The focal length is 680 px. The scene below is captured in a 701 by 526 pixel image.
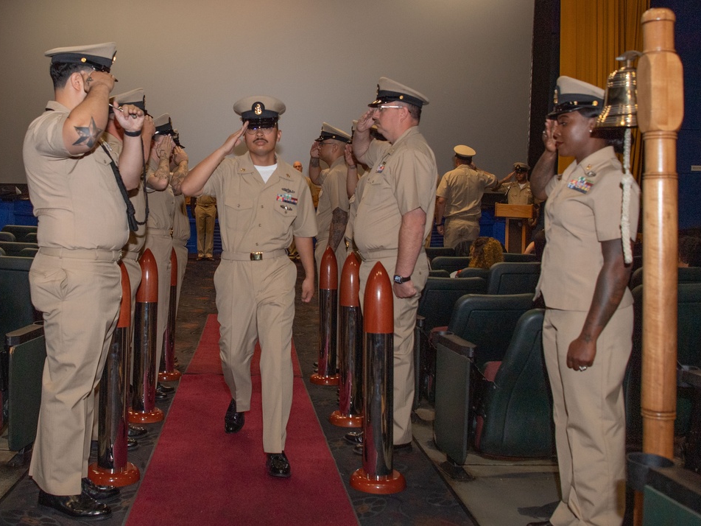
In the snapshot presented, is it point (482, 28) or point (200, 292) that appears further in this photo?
point (482, 28)

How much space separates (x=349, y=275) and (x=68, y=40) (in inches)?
307

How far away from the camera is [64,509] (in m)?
2.22

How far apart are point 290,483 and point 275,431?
0.22 metres

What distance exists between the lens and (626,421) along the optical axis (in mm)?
2462

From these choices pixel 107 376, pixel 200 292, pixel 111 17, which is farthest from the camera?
pixel 111 17

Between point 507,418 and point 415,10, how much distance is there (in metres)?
8.35

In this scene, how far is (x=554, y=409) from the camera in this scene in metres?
2.16

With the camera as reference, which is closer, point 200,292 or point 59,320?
point 59,320

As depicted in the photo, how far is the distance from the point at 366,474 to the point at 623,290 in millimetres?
1218

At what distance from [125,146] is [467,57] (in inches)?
325

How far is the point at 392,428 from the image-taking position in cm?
255

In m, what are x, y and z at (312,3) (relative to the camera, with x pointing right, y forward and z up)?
(-0.54, 9.55, 3.66)

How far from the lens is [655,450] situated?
4.22 feet

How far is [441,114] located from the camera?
9868 mm

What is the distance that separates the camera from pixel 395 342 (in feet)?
9.34

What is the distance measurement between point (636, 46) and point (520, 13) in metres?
2.09

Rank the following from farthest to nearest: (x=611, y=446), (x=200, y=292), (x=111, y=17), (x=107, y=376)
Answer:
(x=111, y=17) > (x=200, y=292) > (x=107, y=376) > (x=611, y=446)

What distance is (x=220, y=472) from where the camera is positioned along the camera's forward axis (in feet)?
8.88

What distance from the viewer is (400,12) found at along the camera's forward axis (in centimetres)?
961

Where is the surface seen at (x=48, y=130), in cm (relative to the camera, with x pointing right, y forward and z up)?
(-91, 204, 40)

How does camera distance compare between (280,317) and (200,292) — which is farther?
(200,292)

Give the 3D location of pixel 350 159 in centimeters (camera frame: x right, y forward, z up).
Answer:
(0, 451, 69)
